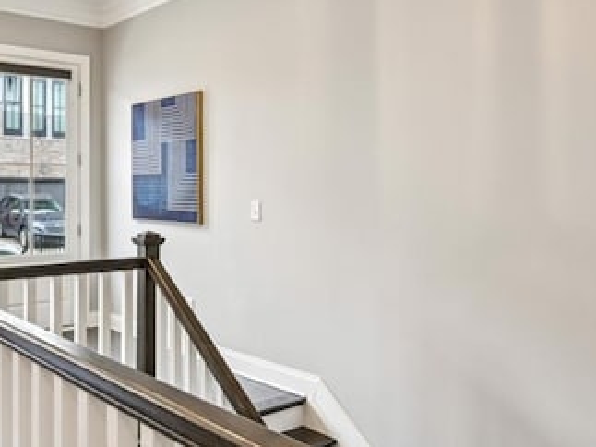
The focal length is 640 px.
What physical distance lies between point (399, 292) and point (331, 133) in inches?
36.5

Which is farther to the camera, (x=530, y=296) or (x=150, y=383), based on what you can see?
(x=530, y=296)

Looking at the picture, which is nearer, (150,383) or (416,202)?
(150,383)

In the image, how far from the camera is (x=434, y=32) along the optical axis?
2.99 metres

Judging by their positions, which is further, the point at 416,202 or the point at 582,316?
the point at 416,202

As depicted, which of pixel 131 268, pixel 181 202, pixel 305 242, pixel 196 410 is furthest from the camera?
pixel 181 202

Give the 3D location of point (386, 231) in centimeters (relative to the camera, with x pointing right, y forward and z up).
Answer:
(43, 325, -4)

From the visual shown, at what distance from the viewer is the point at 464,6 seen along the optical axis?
2.87 m

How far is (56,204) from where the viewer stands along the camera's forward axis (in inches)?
205

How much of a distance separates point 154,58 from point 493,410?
3.45 m

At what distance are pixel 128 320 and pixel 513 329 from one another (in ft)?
5.95

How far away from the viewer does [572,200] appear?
8.52 ft

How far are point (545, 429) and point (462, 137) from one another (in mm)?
1237

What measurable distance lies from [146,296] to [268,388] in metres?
1.10

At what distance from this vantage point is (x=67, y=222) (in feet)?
17.4

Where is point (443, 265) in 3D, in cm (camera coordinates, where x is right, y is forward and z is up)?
(66, 302, -18)

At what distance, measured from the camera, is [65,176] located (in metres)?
5.24

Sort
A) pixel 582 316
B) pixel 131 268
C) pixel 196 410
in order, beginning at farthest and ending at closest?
pixel 131 268 → pixel 582 316 → pixel 196 410

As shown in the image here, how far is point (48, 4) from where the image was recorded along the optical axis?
16.4 feet

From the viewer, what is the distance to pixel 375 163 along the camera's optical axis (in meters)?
3.29

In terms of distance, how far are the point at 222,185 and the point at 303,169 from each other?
0.78 m

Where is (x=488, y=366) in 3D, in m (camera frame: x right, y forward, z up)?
(0.80, 2.88, -0.60)

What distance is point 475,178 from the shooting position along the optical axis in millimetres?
2882
